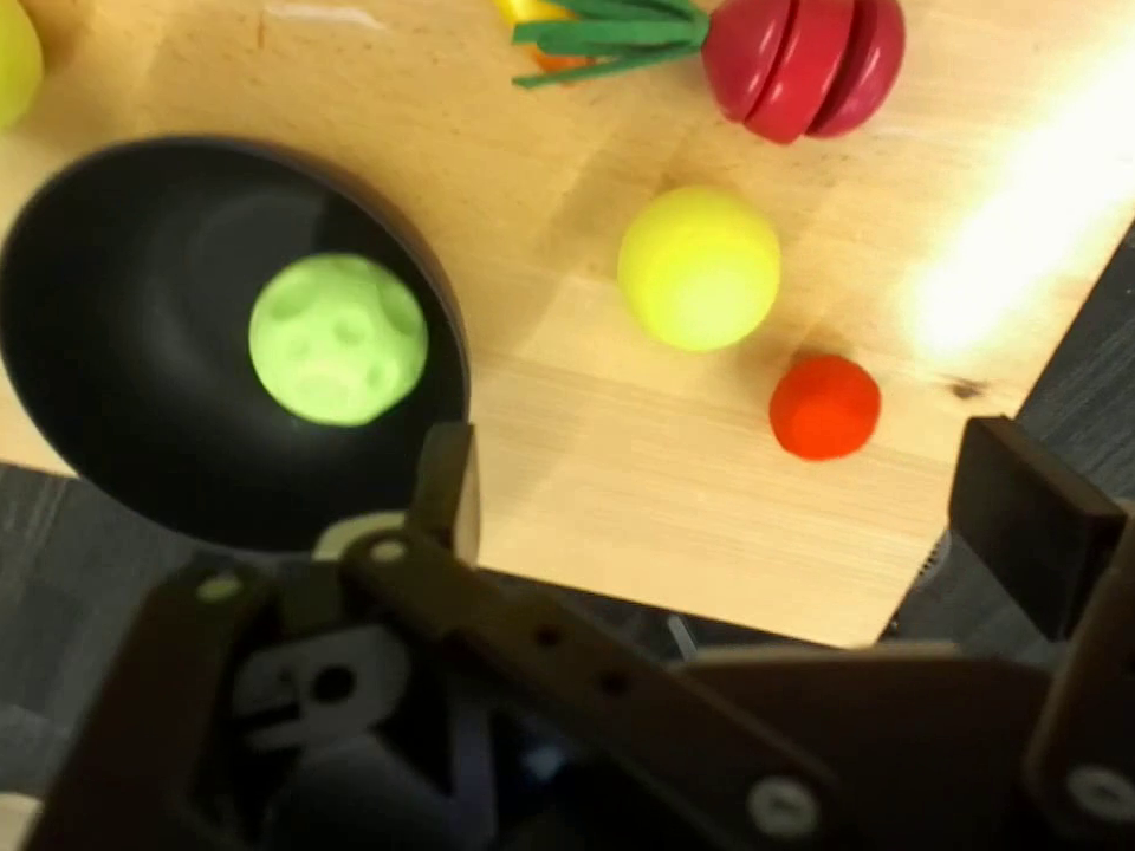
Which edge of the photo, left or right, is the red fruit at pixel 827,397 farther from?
left
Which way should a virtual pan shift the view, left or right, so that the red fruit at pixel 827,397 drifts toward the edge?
left
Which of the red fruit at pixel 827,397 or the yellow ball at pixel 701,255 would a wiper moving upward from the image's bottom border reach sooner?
the red fruit
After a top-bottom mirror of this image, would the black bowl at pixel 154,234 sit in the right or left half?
left
